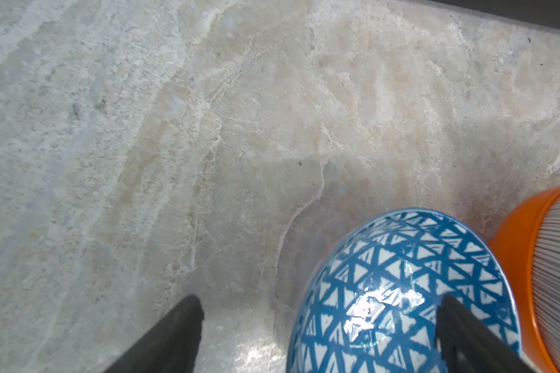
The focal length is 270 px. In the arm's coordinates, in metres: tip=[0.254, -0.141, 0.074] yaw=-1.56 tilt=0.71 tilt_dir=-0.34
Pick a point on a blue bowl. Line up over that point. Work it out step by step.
Blue bowl: pixel (414, 257)
Going straight down, the gripper lands at: (307, 298)
Error right in the image ~ 0.074 m
Error up in the image ~ 0.006 m
Image right, in the arm's axes = (cos(yaw), sin(yaw)) = (cos(-1.56), sin(-1.56)) = (0.011, -1.000)
Image up, in the arm's axes = (-sin(yaw), cos(yaw)) = (1.000, 0.011)
Move = error right * image right + error up * image up = 0.074 * (0.011, -1.000) + 0.006 * (1.000, 0.011) = (0.007, -0.074) m
New position = tip + move = (0.254, -0.141) + (0.007, -0.074) = (0.261, -0.215) m
Length of the move = sqrt(0.007**2 + (-0.074)**2) = 0.074 m
Lined up before moving (within 0.02 m)? 0.074 >= 0.02, so no
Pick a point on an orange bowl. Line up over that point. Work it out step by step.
Orange bowl: pixel (511, 245)
Going straight down, the gripper lands at: (307, 298)
Error right in the image ~ 0.126 m
Error up in the image ~ 0.014 m
Image right, in the arm's axes = (cos(yaw), sin(yaw)) = (cos(-1.56), sin(-1.56)) = (0.011, -1.000)
Image up, in the arm's axes = (-sin(yaw), cos(yaw)) = (1.000, 0.011)
Move = error right * image right + error up * image up = 0.126 * (0.011, -1.000) + 0.014 * (1.000, 0.011) = (0.015, -0.126) m
New position = tip + move = (0.254, -0.141) + (0.015, -0.126) = (0.269, -0.267) m
Length of the move = sqrt(0.015**2 + (-0.126)**2) = 0.127 m
Lined up before moving (within 0.02 m)? 0.127 >= 0.02, so no
